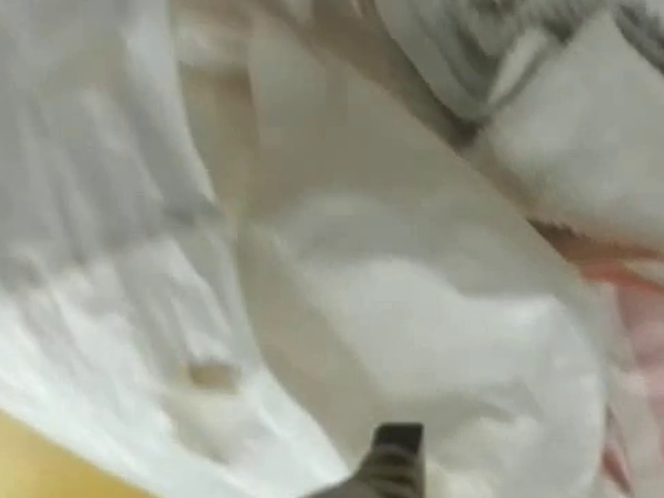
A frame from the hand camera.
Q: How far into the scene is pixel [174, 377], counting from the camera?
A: 24.0 cm
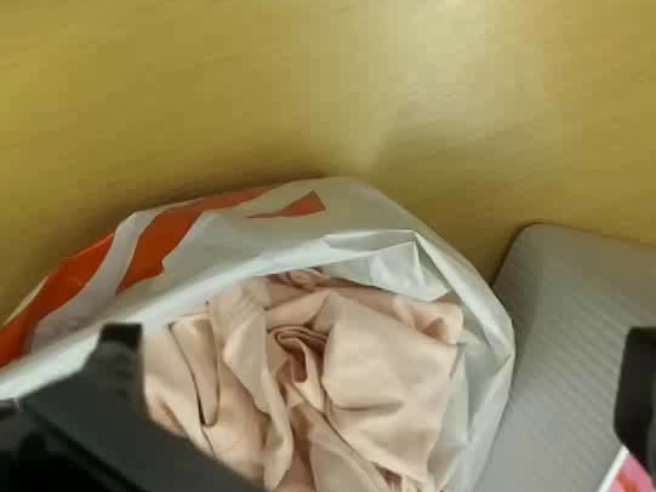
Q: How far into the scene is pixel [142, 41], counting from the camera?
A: 45.0 cm
